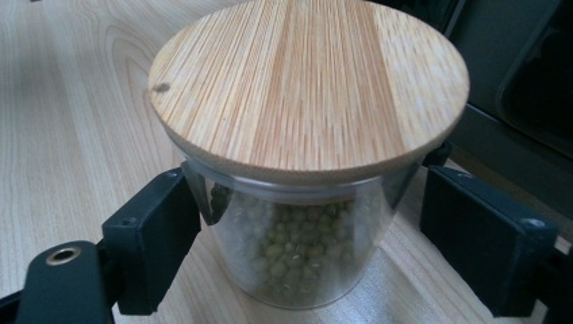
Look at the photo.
**How far off is the surface at (x=84, y=73) from the surface at (x=239, y=251)? Round it.**
about 27 centimeters

**Has the surface at (x=96, y=228) got more than 11 centimeters of space between it and the camera?**
yes

**The surface at (x=502, y=236) is how far from the camera? Round it.**
about 7 centimeters

**Which is nearer to the camera, would you say: the surface at (x=239, y=251) or the surface at (x=84, y=73)?**
the surface at (x=239, y=251)

